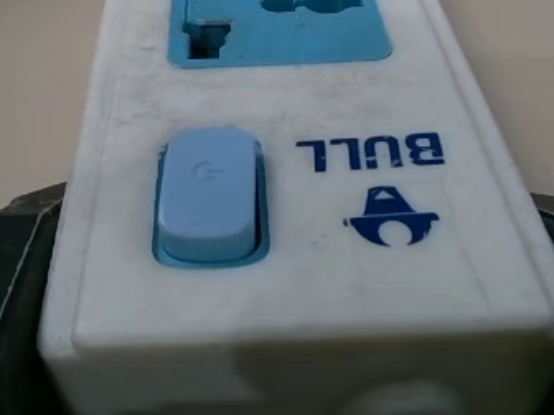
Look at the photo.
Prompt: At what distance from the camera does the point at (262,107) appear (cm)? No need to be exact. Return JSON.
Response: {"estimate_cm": 8}

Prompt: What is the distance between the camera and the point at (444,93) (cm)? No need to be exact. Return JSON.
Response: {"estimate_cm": 9}

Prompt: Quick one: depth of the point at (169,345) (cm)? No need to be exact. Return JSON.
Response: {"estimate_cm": 6}

